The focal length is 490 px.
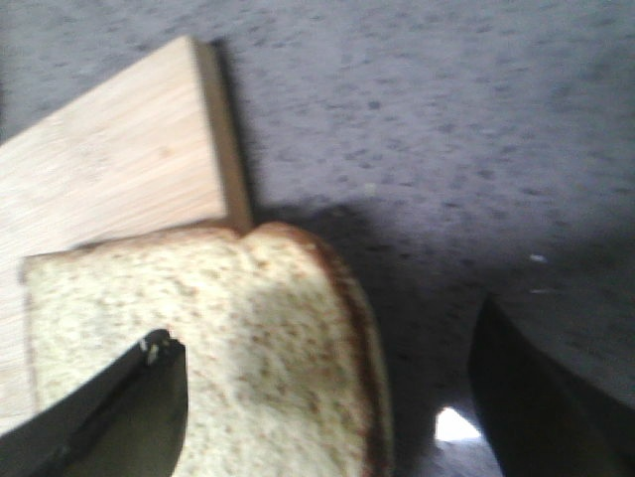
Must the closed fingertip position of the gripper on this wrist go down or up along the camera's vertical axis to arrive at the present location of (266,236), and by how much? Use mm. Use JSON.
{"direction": "up", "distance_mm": 29}

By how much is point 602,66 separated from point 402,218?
0.237 feet

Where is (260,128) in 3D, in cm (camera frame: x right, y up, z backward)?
(-2.1, 3.9, -19.4)

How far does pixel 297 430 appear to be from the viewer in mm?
138

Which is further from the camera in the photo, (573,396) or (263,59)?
(263,59)

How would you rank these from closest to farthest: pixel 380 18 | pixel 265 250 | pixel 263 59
pixel 265 250 → pixel 380 18 → pixel 263 59

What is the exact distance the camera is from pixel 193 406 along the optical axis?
15.5cm

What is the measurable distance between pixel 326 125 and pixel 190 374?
0.322 ft

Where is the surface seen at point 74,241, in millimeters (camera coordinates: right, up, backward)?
(-105, -7, -216)

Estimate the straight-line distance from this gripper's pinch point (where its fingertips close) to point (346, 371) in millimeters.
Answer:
19

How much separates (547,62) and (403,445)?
0.416ft

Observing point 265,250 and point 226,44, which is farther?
point 226,44

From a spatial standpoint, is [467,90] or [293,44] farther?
[293,44]

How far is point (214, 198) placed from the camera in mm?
180

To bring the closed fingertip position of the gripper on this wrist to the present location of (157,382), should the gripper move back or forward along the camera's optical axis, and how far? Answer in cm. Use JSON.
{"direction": "back", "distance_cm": 1.7}

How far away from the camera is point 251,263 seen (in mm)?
149

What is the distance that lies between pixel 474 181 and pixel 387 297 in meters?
0.047

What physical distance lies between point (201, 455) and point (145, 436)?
0.065 meters

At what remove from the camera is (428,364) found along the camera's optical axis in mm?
156

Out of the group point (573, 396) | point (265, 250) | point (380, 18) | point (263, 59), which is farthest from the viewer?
point (263, 59)

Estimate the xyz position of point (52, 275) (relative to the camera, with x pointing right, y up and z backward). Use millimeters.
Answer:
(-103, -19, -194)

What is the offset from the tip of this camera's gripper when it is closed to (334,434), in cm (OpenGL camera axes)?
(0.3, -2.4, -1.7)

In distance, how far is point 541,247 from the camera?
144mm

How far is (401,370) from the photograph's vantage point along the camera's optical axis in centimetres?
16.0

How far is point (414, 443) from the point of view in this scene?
0.511 ft

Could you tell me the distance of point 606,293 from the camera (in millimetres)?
135

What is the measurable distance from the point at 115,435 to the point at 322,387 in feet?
0.213
